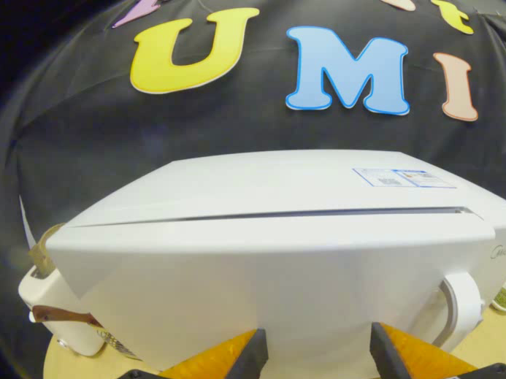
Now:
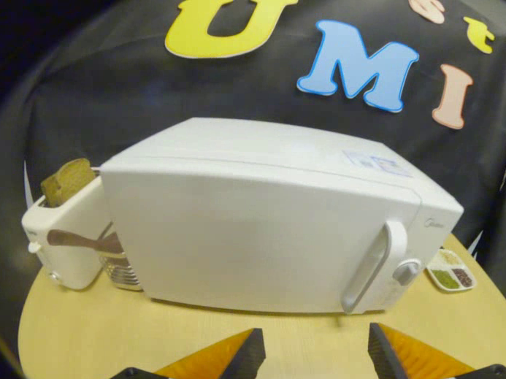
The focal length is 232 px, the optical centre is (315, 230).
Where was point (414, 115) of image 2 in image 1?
[424, 113]
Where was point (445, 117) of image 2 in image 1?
[456, 111]
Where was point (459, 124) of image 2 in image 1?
[473, 115]
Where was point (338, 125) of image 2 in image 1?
[344, 140]
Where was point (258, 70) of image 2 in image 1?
[240, 94]
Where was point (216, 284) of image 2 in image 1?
hidden
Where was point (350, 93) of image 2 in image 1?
[348, 103]
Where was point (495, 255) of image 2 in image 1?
out of view
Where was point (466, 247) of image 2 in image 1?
out of view
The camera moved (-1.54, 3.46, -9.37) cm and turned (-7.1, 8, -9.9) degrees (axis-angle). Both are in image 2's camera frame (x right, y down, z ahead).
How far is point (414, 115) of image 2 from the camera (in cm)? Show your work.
Match in image 1: (424, 113)
Lens distortion: too large to triangulate
Depth: about 65.3 cm
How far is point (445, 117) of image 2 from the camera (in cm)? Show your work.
Match in image 1: (456, 111)
Lens distortion: too large to triangulate
Depth: about 67.1 cm
